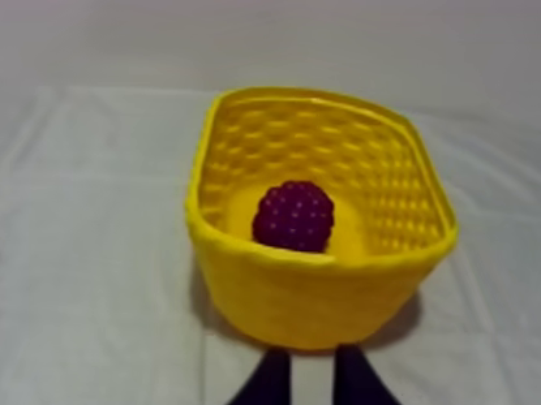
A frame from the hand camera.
Measure how far the yellow plastic basket at x=307, y=301 and the small red fruit at x=292, y=224 are from each other.
Around 96 mm
Would you mind estimating how wide the yellow plastic basket is?
Around 158 mm
How far from the camera would you say the yellow plastic basket is?
Around 296 mm
